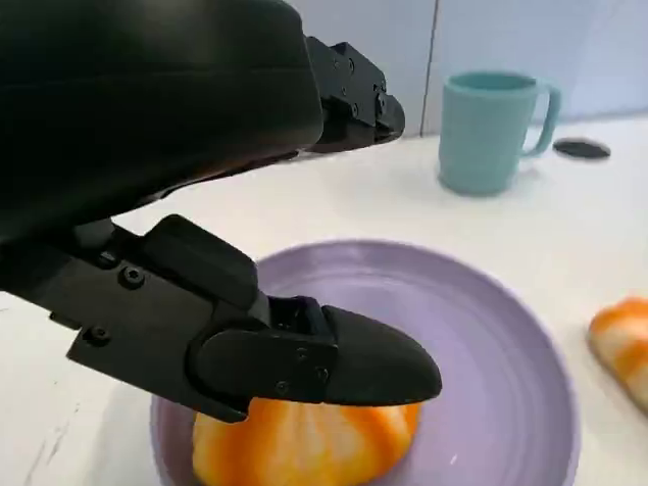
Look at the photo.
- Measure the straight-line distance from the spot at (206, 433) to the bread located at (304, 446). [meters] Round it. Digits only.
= 0.04
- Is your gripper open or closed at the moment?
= Your gripper is open, with a gap between its fingers.
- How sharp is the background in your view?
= Somewhat blurry
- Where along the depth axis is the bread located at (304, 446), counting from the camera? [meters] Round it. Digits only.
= 0.15
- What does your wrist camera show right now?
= Black gripper fingers are over a purple plate holding an orange and cream bread-like item, with a teal mug and another similar item nearby on a white surface.
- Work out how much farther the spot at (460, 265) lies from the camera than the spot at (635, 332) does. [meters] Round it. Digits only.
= 0.05
